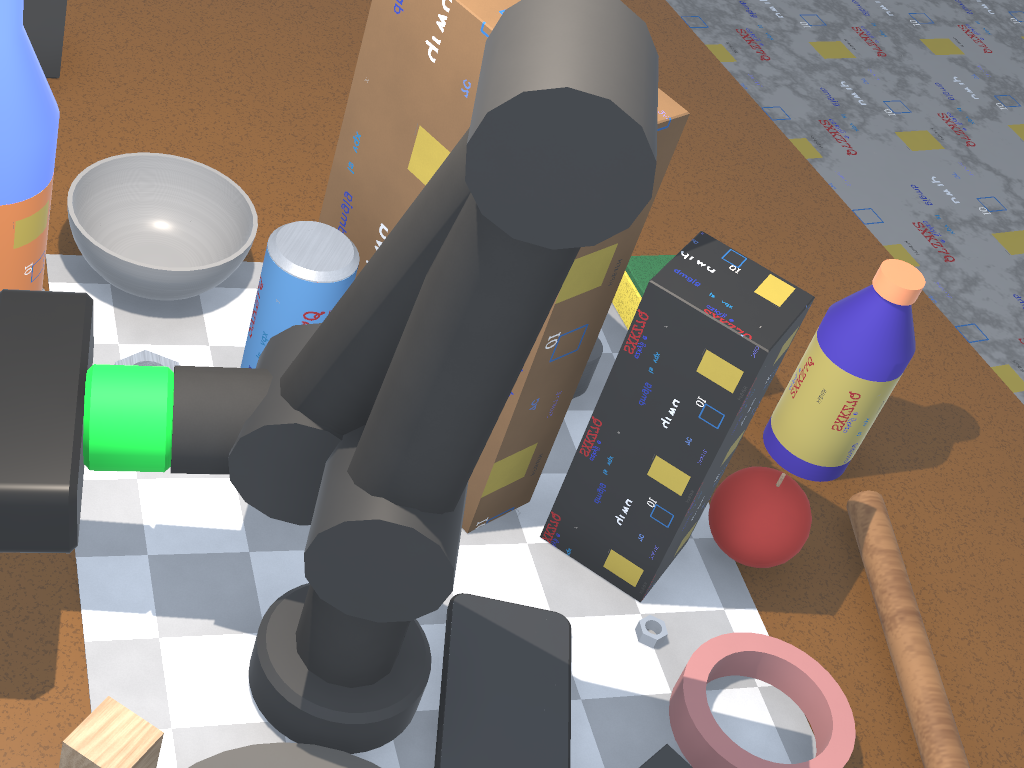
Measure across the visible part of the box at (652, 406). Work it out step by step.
Real size ≈ 8.5 cm
Edge pixels: (606, 383), (734, 449)
Size in pixels = √((734 - 606)² + (449 - 383)²) = 144 px
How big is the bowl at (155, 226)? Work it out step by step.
Real size ≈ 12.0 cm
Edge pixels: (70, 226), (257, 226)
Size in pixels = 257 - 70 = 187 px
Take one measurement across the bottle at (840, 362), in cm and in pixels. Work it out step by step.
Real size ≈ 6.0 cm
Edge pixels: (809, 344), (890, 391)
Size in pixels = √((890 - 809)² + (391 - 344)²) = 94 px
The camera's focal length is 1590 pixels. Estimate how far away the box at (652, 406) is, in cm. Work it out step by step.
Distance from the camera = focal length × real size / size in pixels = 1590 × 8.5 / 144 = 93.9 cm
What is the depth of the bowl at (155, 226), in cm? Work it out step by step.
Distance from the camera = focal length × real size / size in pixels = 1590 × 12.0 / 187 = 102.0 cm
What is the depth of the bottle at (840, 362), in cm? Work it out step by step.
Distance from the camera = focal length × real size / size in pixels = 1590 × 6.0 / 94 = 101.5 cm
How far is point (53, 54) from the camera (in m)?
1.168
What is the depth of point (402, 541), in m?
0.722
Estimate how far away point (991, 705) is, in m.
0.980
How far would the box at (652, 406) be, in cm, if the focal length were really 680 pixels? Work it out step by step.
Distance from the camera = focal length × real size / size in pixels = 680 × 8.5 / 144 = 40.1 cm
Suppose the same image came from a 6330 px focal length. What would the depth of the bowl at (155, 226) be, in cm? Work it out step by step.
Distance from the camera = focal length × real size / size in pixels = 6330 × 12.0 / 187 = 406.2 cm
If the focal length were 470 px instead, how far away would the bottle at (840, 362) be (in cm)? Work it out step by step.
Distance from the camera = focal length × real size / size in pixels = 470 × 6.0 / 94 = 30.0 cm
